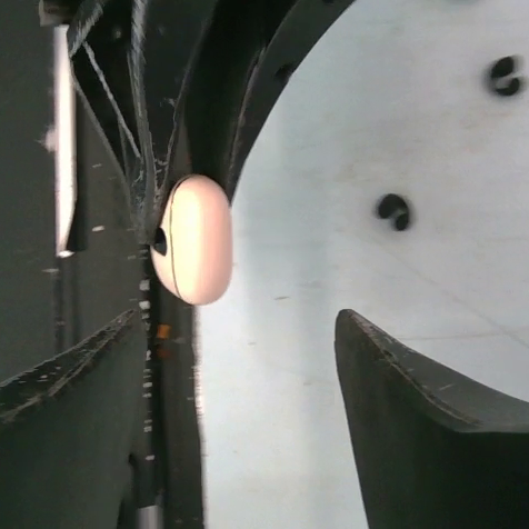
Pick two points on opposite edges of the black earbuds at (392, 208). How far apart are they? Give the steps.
Actual size ≈ 2.4 cm
Opposite edges: (381, 200), (409, 222)
Apparent size = sqrt((409 - 381)^2 + (222 - 200)^2) = 36 px
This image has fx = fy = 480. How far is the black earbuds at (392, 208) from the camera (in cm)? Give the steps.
Depth = focal length * actual size / apparent size = 480 * 2.4 / 36 = 32.0 cm
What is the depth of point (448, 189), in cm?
32.5
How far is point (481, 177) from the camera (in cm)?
32.5
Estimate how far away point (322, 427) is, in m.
0.316
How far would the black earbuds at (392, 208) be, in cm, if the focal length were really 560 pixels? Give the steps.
Depth = focal length * actual size / apparent size = 560 * 2.4 / 36 = 37.3 cm
